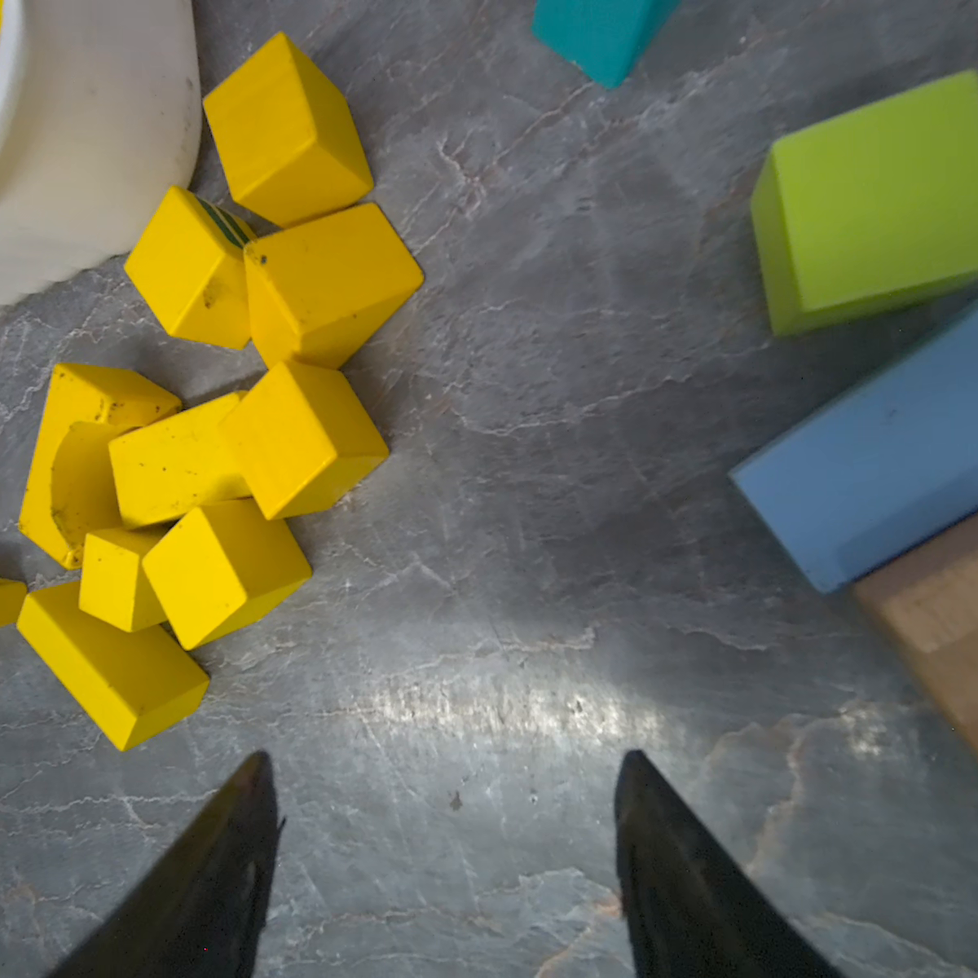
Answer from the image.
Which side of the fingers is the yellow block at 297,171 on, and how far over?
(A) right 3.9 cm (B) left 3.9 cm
(B) left 3.9 cm
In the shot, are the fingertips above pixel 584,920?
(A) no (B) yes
(B) yes
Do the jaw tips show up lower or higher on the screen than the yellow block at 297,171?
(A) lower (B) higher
(A) lower
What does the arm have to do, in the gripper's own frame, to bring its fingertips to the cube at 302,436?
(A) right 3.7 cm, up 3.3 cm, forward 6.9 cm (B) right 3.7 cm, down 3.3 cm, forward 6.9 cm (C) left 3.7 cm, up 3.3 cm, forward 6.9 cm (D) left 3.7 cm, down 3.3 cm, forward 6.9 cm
(C) left 3.7 cm, up 3.3 cm, forward 6.9 cm
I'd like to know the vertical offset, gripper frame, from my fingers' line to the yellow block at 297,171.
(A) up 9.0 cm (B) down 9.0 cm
(A) up 9.0 cm
